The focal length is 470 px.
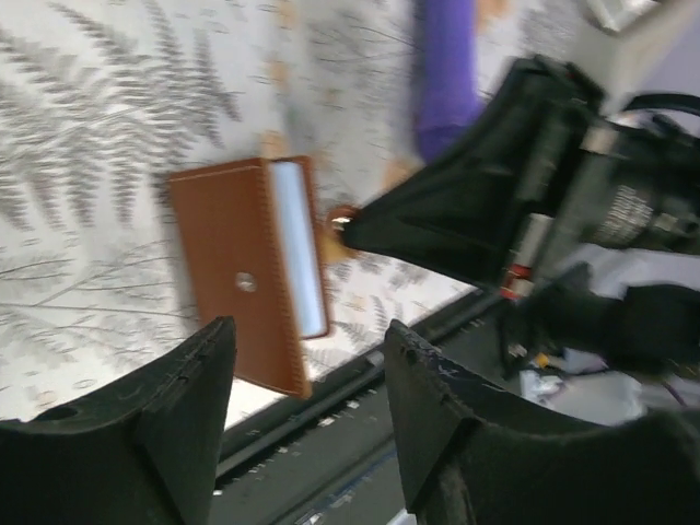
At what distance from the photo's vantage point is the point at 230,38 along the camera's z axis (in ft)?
0.823

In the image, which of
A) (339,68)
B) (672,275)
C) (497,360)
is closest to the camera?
(339,68)

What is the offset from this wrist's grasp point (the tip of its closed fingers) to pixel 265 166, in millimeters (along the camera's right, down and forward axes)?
(-21, -59, 41)

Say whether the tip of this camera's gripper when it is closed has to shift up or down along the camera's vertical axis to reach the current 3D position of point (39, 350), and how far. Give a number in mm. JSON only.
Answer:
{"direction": "down", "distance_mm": 20}

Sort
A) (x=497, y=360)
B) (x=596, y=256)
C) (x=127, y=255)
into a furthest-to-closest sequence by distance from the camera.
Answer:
(x=596, y=256), (x=497, y=360), (x=127, y=255)

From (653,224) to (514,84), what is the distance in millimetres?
88

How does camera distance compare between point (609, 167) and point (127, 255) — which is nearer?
point (609, 167)

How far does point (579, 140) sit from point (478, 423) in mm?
170

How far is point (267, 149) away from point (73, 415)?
0.740 ft

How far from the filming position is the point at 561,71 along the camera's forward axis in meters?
0.209

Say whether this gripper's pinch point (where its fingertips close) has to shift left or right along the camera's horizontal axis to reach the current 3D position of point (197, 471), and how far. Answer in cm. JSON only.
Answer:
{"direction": "left", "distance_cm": 1.8}

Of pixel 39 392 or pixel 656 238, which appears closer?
pixel 39 392

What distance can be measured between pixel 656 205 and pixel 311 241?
0.526ft

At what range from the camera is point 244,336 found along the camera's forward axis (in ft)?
0.744

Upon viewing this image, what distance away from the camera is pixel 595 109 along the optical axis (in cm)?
19.7

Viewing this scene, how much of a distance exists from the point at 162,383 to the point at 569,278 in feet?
1.775

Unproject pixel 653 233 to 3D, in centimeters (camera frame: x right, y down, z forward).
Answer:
(13.7, -1.3, 22.2)

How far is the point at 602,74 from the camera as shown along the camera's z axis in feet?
0.654

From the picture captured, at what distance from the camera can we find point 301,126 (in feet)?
0.948

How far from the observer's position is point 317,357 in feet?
1.040

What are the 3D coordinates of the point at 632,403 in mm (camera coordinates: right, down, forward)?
(434, 217, 753)

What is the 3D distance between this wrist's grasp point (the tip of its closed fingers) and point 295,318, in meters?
0.060

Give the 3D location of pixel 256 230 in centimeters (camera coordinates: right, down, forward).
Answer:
(-4.1, -1.4, 20.2)

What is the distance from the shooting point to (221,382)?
116mm

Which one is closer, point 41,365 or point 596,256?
point 41,365

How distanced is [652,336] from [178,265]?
1.325ft

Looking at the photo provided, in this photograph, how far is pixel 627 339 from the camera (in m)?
0.441
